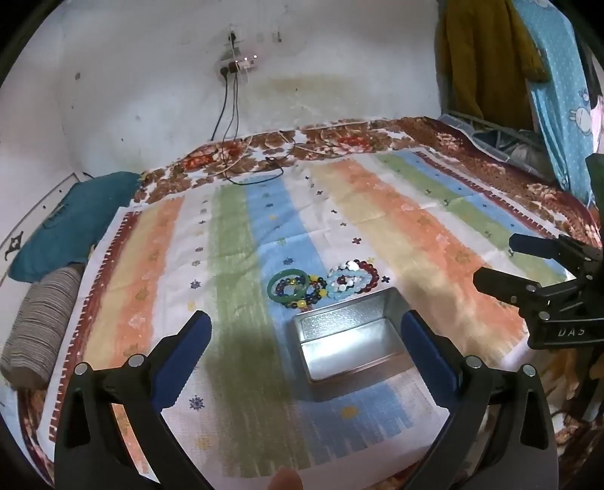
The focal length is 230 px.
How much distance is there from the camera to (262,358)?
0.940ft

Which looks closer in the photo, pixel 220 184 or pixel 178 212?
pixel 178 212

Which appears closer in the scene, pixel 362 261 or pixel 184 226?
pixel 362 261

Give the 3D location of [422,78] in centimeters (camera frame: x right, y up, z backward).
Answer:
(67.9, 99.1, -94.9)

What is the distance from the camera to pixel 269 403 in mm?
235

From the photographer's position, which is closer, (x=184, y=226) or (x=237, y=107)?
(x=184, y=226)

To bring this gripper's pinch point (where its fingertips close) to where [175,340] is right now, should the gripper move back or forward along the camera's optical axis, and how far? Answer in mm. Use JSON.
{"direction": "back", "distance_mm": 51}

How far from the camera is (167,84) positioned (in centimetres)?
69.5

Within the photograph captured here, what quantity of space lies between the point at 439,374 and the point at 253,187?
0.722 metres

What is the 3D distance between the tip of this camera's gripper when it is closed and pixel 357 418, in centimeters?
18.6

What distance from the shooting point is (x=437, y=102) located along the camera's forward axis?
1057mm

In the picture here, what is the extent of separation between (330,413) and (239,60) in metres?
1.139

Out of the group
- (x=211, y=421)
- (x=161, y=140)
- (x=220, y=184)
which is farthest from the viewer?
(x=161, y=140)

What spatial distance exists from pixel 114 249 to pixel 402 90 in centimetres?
149.8

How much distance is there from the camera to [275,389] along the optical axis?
0.820 feet

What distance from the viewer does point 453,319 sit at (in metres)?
0.295

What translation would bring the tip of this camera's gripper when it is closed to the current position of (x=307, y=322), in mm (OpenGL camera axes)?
(2, -57, -150)

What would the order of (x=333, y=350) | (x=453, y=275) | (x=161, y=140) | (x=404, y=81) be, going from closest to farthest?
1. (x=333, y=350)
2. (x=453, y=275)
3. (x=161, y=140)
4. (x=404, y=81)

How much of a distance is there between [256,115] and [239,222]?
0.656 meters

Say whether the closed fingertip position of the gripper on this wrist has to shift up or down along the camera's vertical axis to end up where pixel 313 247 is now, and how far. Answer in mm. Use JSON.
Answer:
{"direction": "up", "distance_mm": 38}

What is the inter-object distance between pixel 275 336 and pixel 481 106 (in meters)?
1.452

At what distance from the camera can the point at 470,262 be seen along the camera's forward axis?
0.385 meters

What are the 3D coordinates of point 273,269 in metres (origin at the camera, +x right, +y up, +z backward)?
(-0.061, -0.038, -0.428)

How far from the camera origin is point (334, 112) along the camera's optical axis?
39.61 inches

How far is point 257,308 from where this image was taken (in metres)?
0.358

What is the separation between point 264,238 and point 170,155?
31.65 inches

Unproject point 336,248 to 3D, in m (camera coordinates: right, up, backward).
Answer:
(0.059, 0.000, -0.454)
